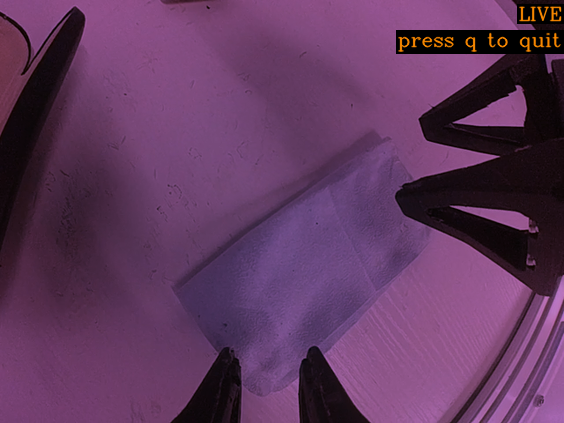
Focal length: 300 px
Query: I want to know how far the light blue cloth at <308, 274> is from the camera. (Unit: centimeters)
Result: Close to 14.0 cm.
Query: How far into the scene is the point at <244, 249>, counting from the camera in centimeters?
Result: About 13.5 cm.
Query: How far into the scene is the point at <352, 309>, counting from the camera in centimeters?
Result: Looks like 14.2 cm.
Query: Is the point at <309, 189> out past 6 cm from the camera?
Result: Yes
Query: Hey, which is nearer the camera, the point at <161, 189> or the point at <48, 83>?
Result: The point at <48, 83> is nearer the lens.
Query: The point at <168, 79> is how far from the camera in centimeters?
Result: Somewhere near 14.4 cm.
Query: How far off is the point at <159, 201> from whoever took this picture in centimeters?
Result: Its depth is about 13.1 cm.
